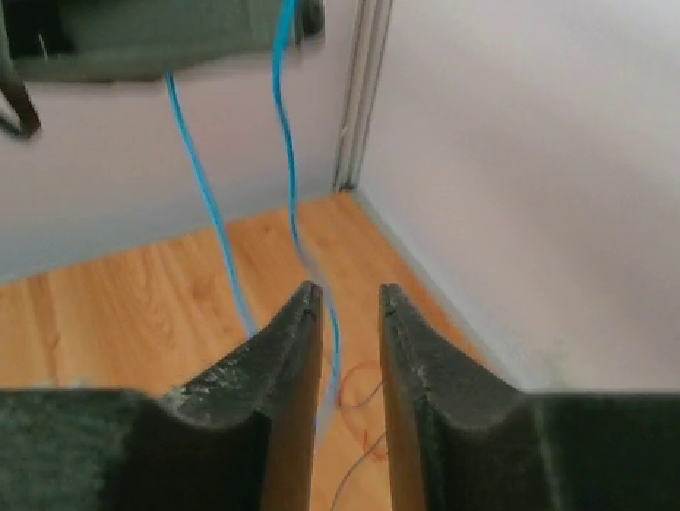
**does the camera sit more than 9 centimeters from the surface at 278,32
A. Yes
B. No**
A. Yes

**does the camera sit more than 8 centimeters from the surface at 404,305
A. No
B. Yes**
B. Yes

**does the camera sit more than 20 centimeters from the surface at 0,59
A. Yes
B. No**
B. No

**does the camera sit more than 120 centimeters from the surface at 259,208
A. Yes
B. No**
B. No

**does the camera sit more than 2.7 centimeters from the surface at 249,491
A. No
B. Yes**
B. Yes

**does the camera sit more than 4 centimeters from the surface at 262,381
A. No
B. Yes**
B. Yes

